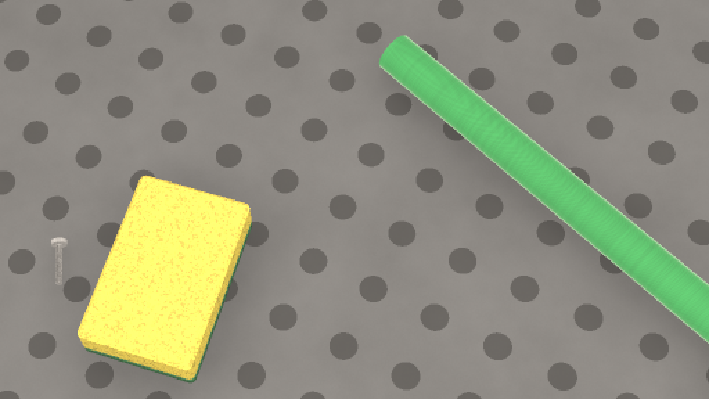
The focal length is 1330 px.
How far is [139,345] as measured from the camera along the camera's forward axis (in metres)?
0.74

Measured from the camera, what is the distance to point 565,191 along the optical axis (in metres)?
0.78

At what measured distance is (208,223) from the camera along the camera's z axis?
76.7 cm

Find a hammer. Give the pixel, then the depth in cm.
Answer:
(658, 272), 75.8 cm

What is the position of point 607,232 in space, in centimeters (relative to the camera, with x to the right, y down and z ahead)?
(14.3, 1.8, 76.9)

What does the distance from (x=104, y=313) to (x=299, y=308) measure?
113mm

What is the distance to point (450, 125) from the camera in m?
0.81

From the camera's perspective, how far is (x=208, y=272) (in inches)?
29.69

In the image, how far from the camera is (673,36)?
0.85 metres

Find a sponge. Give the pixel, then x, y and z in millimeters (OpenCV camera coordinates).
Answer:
(166,279), at (-106, 45, 752)

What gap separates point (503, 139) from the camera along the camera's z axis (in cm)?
79.2

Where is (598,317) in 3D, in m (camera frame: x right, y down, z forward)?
(0.138, 0.067, 0.773)

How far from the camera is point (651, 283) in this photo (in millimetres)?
761

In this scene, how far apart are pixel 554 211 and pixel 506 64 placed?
0.359 ft
